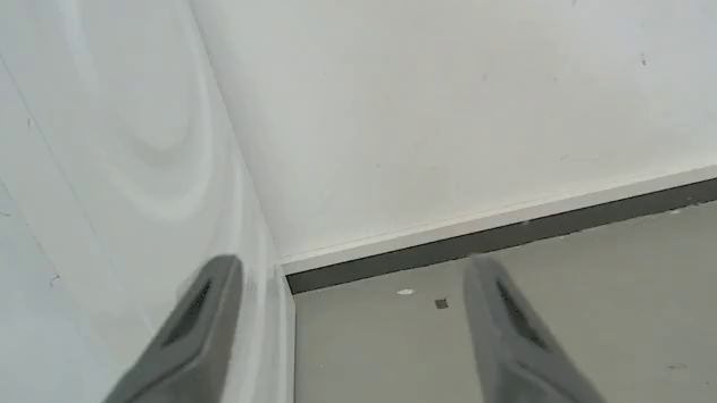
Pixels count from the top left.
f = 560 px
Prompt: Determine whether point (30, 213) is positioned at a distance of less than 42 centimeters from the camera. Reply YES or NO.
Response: YES

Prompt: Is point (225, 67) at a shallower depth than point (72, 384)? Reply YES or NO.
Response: NO

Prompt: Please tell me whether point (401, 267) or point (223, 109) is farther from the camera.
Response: point (401, 267)

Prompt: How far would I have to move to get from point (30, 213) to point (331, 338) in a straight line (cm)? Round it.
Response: ~60 centimeters

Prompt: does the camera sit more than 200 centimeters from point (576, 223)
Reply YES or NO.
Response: NO

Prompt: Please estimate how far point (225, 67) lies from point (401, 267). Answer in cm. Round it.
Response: ~41 centimeters

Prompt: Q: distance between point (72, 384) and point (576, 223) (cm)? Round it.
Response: ~78 centimeters

